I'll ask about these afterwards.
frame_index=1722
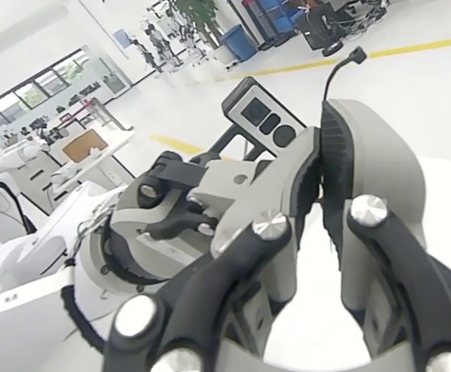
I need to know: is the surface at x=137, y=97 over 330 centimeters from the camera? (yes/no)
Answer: yes
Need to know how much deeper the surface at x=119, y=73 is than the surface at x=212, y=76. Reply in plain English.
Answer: The surface at x=119, y=73 sits 97 centimeters further back.
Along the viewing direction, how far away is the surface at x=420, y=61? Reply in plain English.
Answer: 219 centimeters or so.
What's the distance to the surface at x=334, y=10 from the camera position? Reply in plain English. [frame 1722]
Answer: I'd estimate 353 centimeters.
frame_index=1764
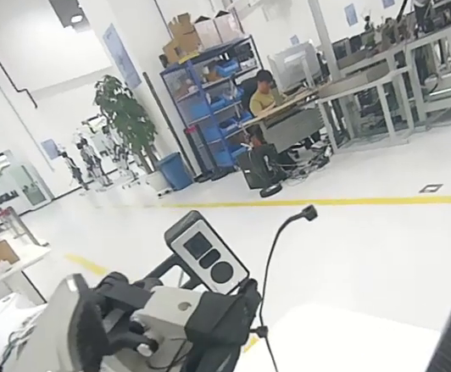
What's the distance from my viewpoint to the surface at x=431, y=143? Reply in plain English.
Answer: It's 320 centimeters away.
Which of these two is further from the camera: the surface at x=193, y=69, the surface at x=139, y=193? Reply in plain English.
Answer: I think the surface at x=139, y=193.
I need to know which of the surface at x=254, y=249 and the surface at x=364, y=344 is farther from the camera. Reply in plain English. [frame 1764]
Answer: It's the surface at x=254, y=249.
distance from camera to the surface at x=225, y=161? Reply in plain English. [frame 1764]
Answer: Close to 532 centimeters.
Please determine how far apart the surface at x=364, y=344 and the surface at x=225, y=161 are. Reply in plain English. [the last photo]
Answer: Approximately 484 centimeters.
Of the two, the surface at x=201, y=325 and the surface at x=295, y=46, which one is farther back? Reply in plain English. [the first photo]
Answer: Farther: the surface at x=295, y=46
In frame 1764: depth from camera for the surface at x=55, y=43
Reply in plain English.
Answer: The surface at x=55, y=43 sits about 663 centimeters away.
